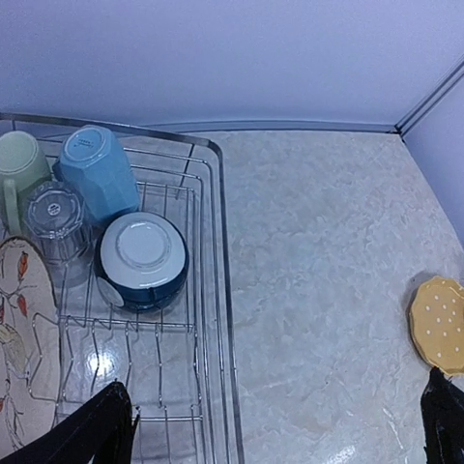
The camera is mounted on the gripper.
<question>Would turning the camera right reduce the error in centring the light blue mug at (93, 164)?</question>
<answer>no</answer>
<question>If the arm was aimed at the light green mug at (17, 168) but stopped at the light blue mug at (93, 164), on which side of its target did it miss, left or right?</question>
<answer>right</answer>
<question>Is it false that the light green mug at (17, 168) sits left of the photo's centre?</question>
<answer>no</answer>
